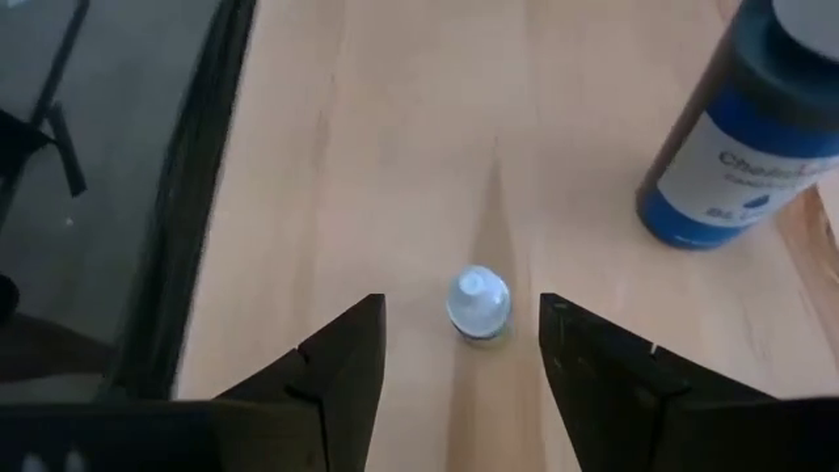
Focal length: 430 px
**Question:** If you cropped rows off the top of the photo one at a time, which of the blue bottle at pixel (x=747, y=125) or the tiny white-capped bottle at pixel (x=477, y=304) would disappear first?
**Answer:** the blue bottle

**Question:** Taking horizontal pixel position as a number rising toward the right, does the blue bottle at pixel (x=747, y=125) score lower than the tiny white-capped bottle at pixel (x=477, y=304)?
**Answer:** no

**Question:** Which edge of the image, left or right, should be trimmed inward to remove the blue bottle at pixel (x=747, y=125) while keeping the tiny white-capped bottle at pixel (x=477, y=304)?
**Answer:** right

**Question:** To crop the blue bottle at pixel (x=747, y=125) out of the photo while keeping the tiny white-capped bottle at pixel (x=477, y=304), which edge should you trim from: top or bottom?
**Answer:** top

